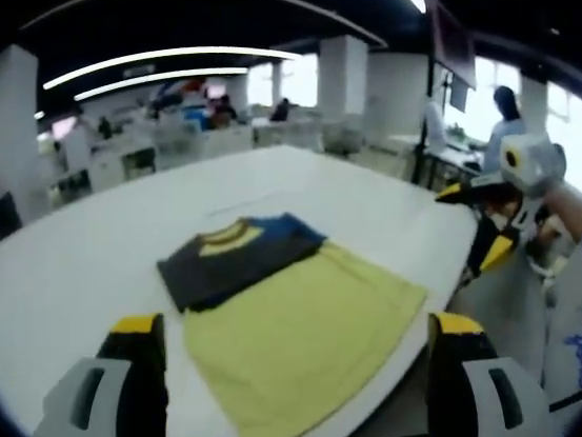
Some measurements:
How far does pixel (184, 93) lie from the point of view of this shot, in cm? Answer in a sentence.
Pixel (184, 93) sits 491.1cm from the camera.

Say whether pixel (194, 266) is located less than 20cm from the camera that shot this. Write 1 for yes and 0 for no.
0

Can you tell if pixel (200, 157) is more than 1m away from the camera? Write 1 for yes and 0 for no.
1

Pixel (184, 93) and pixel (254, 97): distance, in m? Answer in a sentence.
Measured point to point, pixel (184, 93) and pixel (254, 97) are 1.965m apart.

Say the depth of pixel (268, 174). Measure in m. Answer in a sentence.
Seen from the camera, pixel (268, 174) lies at a depth of 0.881m.

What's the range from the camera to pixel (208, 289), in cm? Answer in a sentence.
The camera sees pixel (208, 289) at a depth of 34.3cm.

